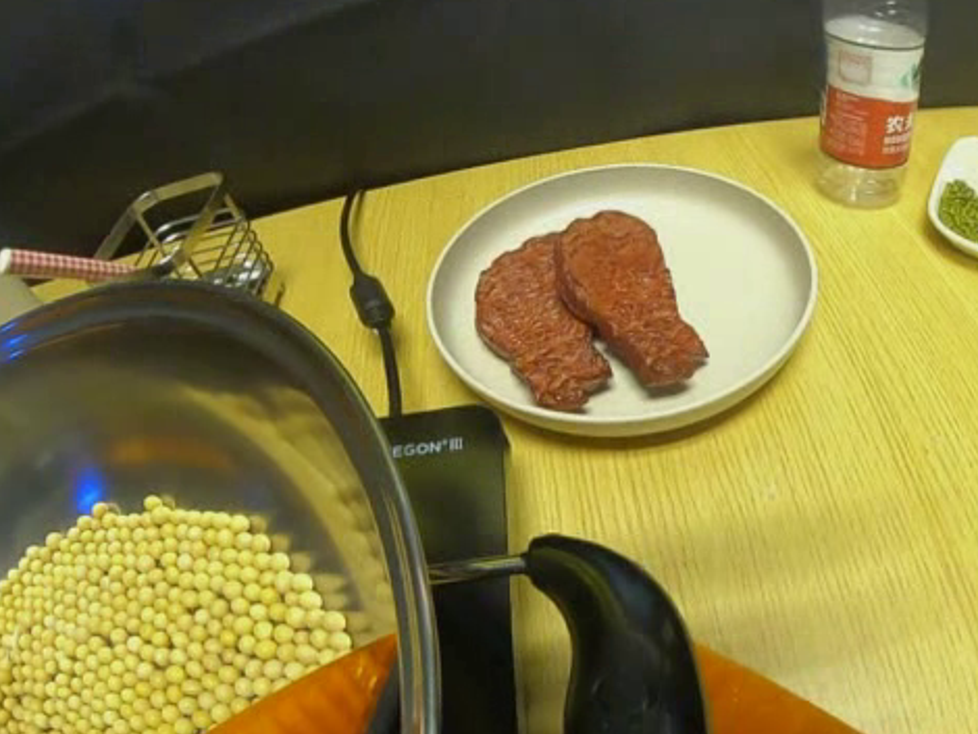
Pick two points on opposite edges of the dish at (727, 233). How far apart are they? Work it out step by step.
Actual size ~ 20.7 cm
Edge pixels: (427, 301), (814, 301)
Size in pixels = 814 - 427 = 387 px
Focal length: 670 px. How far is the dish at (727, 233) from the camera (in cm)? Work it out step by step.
Depth = focal length * actual size / size in pixels = 670 * 20.7 / 387 = 35.8 cm
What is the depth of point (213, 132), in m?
0.445
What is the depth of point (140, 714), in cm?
14.5
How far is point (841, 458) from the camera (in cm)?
27.5
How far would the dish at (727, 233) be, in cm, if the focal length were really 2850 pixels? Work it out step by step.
Depth = focal length * actual size / size in pixels = 2850 * 20.7 / 387 = 152.4 cm
